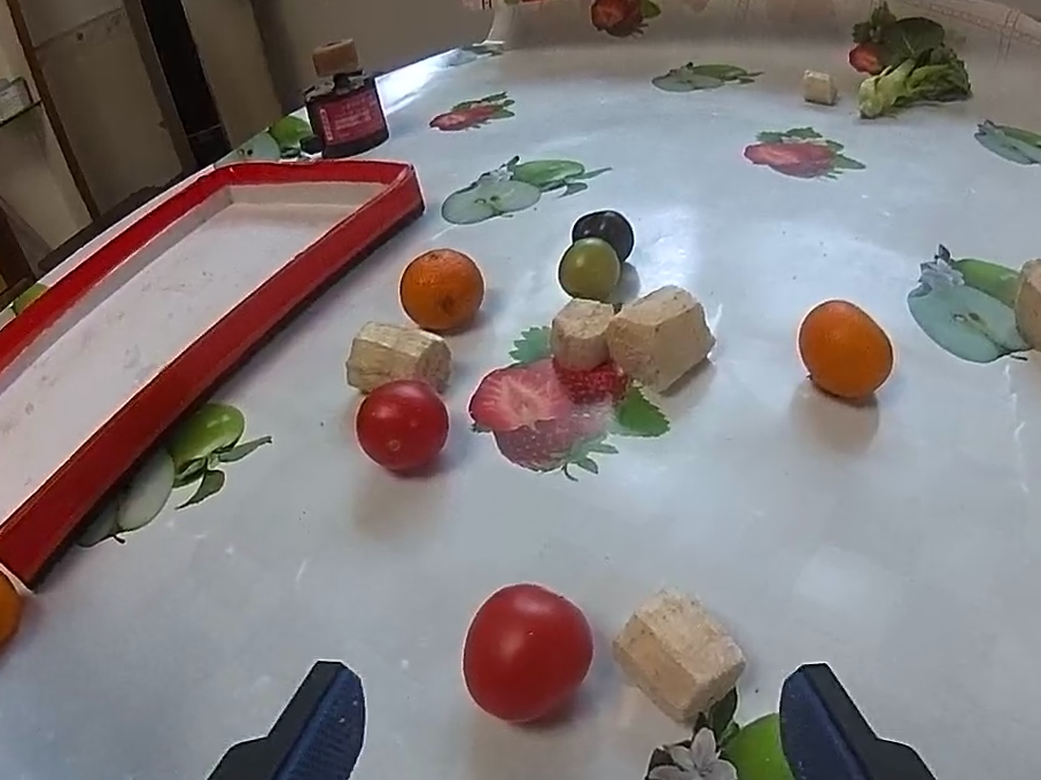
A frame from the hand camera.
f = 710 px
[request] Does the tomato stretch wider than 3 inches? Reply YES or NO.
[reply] NO.
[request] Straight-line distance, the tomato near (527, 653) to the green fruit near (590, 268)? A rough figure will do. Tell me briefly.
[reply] roughly 7 inches
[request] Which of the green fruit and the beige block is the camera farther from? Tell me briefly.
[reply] Looks like the green fruit.
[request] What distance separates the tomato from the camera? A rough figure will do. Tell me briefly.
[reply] Roughly 6 inches from the viewpoint.
